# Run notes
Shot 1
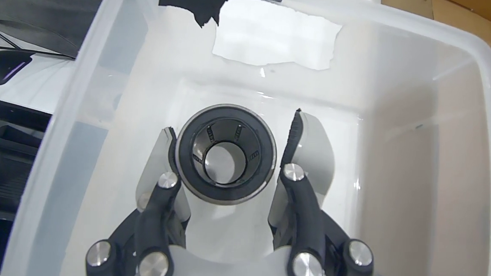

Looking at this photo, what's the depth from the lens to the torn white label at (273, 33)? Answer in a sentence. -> The camera is 121 millimetres from the torn white label at (273, 33).
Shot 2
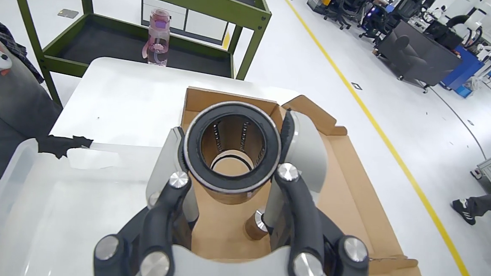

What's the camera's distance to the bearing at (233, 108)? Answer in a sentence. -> The bearing at (233, 108) sits about 114 millimetres away.
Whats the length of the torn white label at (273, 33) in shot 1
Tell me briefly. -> Best guess, 71 millimetres.
